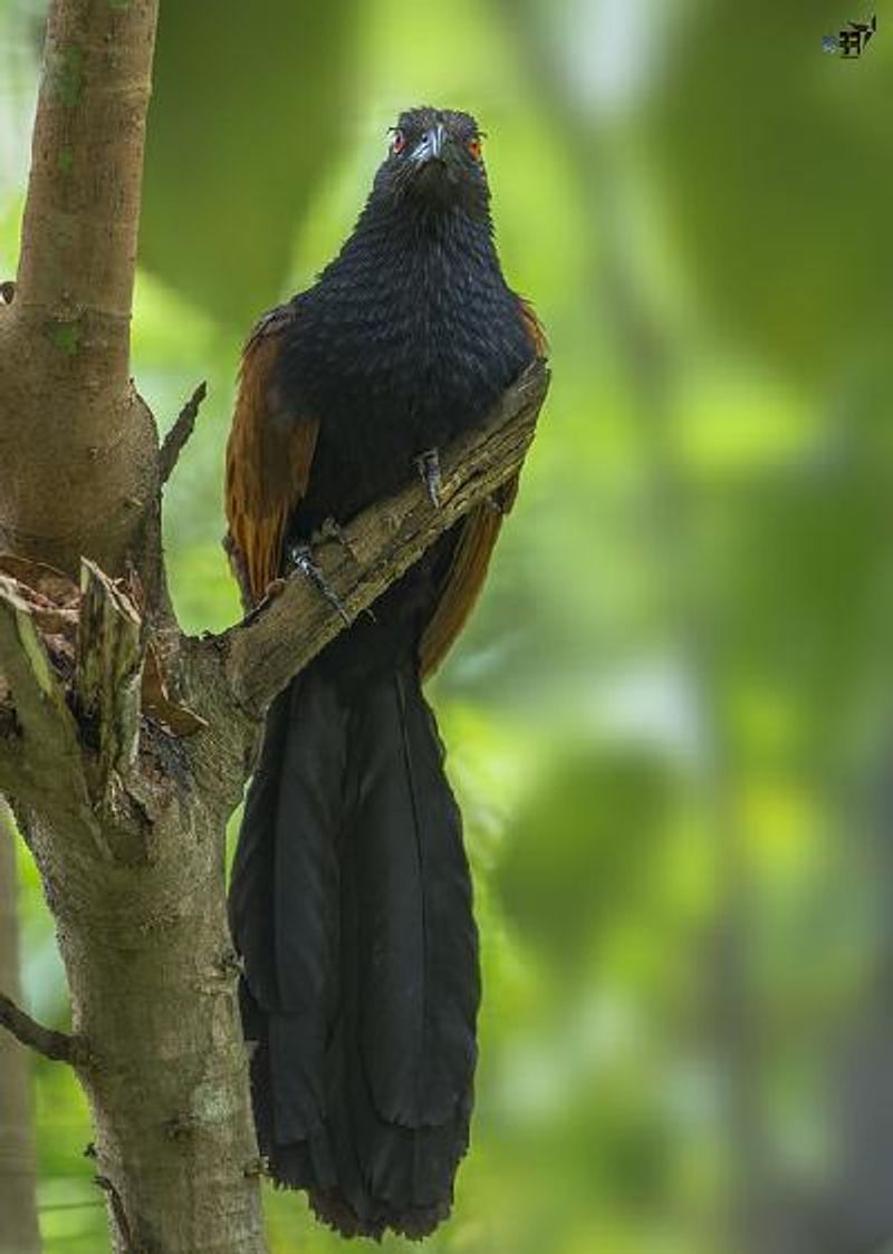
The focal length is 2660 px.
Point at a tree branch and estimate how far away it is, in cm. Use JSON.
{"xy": [375, 552], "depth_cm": 98.2}
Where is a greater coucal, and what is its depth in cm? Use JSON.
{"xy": [357, 705], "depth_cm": 115.6}
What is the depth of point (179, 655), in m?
0.894
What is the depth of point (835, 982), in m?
1.045
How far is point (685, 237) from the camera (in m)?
1.086
